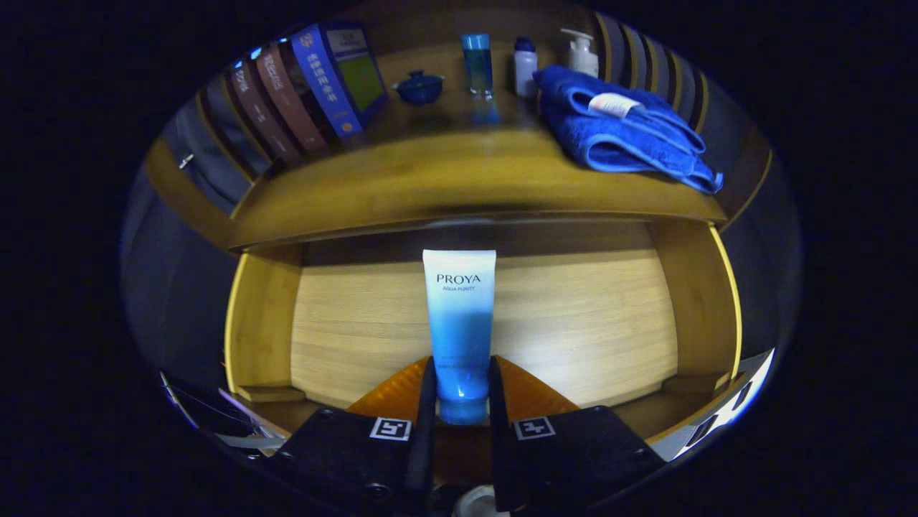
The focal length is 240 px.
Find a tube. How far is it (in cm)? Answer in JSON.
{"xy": [460, 322], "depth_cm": 10.9}
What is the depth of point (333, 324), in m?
0.222
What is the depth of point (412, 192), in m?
0.152
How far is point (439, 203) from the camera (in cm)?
14.4
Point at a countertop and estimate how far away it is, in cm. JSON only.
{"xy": [445, 180], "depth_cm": 15.4}
